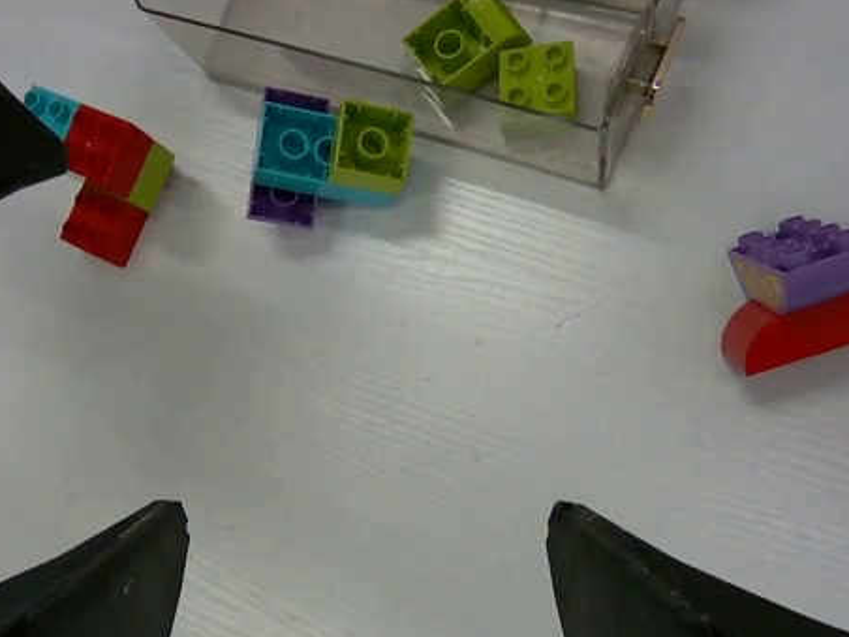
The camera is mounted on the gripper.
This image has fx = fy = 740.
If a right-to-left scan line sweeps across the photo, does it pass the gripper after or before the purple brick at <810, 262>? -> after
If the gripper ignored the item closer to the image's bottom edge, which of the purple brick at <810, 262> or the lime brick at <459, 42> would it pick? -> the lime brick
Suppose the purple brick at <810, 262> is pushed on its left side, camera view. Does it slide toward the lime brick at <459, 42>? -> no
